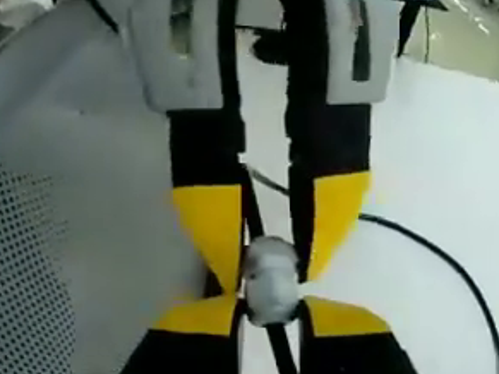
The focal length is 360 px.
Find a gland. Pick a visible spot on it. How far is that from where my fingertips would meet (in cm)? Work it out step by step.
Where the fingertips would meet: pixel (287, 305), depth: about 12.5 cm
Gland: pixel (268, 282), depth: about 11.0 cm
Forward = object depth - fingertip depth = 11.0 - 12.5 = -1.5 cm
Right of the fingertips: about -0.7 cm
Down from the fingertips: about -1.6 cm
Straight-line distance = sqrt(forward^2 + right^2 + down^2) = sqrt((-1.5)^2 + (-0.7)^2 + (-1.6)^2) = 2.3 cm
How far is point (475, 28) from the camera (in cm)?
308.2
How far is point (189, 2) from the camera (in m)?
0.093
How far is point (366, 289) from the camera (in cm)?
32.3
